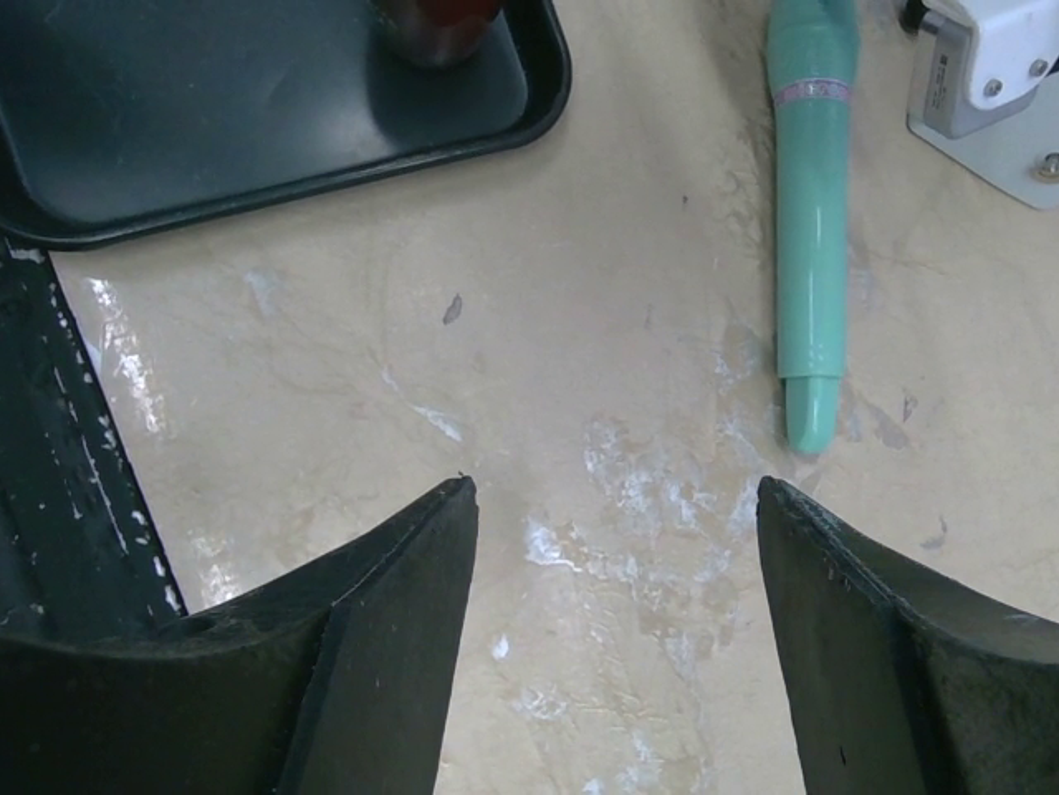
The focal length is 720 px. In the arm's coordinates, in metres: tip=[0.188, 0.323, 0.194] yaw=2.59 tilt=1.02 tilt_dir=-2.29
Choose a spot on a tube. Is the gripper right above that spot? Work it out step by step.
Tube: pixel (814, 249)
Spot straight below the gripper: (509, 538)
Offset right in the image ≈ 0.134 m
Offset up in the image ≈ 0.133 m
Image right, in the arm's axes = (cos(yaw), sin(yaw)) = (cos(2.59), sin(2.59)) = (-0.852, 0.524)
Image up, in the arm's axes = (-sin(yaw), cos(yaw)) = (-0.524, -0.852)
Move = offset right × image right + offset up × image up = 0.134 × (-0.852, 0.524) + 0.133 × (-0.524, -0.852) = (-0.184, -0.043) m
New position = tip + move = (0.188, 0.323) + (-0.184, -0.043) = (0.004, 0.280) m
Distance to move = √((-0.184)² + (-0.043)²) = 0.189 m
Lined up (within 0.02 m)? 0.189 ≥ 0.02, so no
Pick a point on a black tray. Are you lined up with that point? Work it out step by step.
Black tray: pixel (239, 148)
Spot straight below the gripper: (509, 538)
Offset right in the image ≈ -0.121 m
Offset up in the image ≈ 0.162 m
Image right, in the arm's axes = (cos(yaw), sin(yaw)) = (cos(2.59), sin(2.59)) = (-0.852, 0.524)
Image up, in the arm's axes = (-sin(yaw), cos(yaw)) = (-0.524, -0.852)
Move = offset right × image right + offset up × image up = -0.121 × (-0.852, 0.524) + 0.162 × (-0.524, -0.852) = (0.018, -0.201) m
New position = tip + move = (0.188, 0.323) + (0.018, -0.201) = (0.206, 0.122) m
Distance to move = √(0.018² + (-0.201)²) = 0.202 m
Lined up (within 0.02 m)? 0.202 ≥ 0.02, so no
